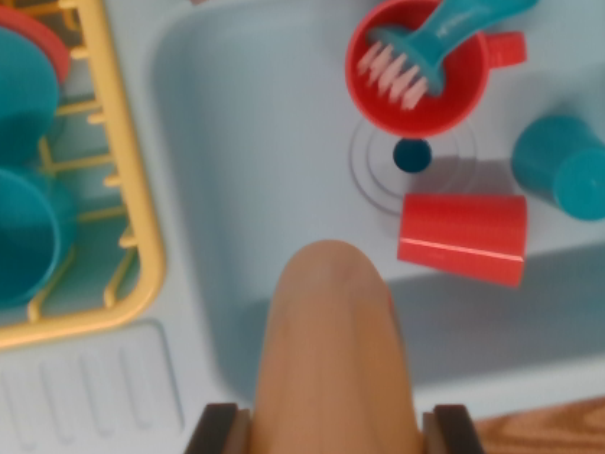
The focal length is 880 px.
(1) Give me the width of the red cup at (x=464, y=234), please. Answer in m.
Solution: 0.034 meters
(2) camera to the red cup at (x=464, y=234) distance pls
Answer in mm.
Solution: 378 millimeters
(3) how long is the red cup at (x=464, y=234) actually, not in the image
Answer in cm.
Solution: 5.3 centimeters
